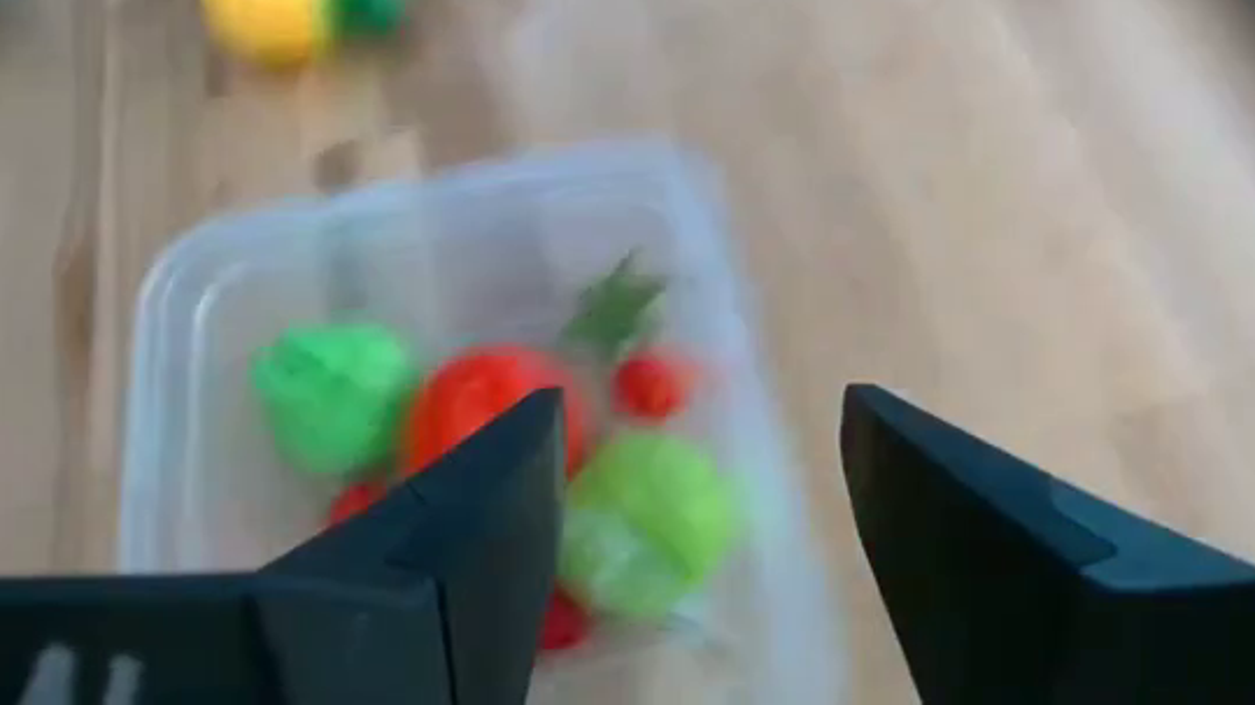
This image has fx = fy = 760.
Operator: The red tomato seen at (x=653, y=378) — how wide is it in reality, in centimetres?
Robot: 2.8
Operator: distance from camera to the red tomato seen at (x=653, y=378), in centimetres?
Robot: 26.5
